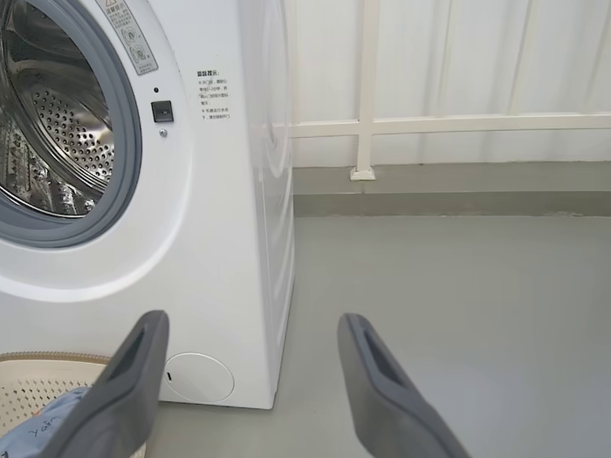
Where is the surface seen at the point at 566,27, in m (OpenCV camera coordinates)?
(0.637, -0.495, 1.182)

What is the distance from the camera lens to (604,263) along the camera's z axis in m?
0.993

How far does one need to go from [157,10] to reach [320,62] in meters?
0.898

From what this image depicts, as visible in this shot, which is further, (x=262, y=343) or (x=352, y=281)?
(x=352, y=281)

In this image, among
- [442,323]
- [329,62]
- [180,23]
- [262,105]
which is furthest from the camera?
[329,62]

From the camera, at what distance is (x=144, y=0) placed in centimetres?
39.2

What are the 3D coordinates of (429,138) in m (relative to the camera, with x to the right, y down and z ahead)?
(0.361, -0.270, 1.391)

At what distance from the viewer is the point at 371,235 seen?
1153mm

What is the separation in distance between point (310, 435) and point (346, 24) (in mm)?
1011

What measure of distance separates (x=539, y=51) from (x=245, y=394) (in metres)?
1.137

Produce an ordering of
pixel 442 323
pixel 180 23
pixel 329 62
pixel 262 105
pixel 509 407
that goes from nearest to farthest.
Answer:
pixel 180 23 < pixel 262 105 < pixel 509 407 < pixel 442 323 < pixel 329 62

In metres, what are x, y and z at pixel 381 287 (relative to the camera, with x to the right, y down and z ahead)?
(0.153, 0.124, 0.940)

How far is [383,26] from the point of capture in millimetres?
1210

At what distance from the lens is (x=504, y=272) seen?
3.214 ft

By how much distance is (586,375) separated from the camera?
0.708 meters

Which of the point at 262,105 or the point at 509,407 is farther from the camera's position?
the point at 509,407

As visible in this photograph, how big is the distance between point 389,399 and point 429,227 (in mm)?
1133

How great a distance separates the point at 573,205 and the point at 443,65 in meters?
0.485

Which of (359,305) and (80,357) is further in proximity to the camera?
(359,305)

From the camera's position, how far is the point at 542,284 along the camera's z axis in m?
0.933

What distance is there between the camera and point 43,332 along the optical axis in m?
0.576

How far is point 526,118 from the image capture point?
1.241 meters

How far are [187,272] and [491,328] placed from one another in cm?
57.0
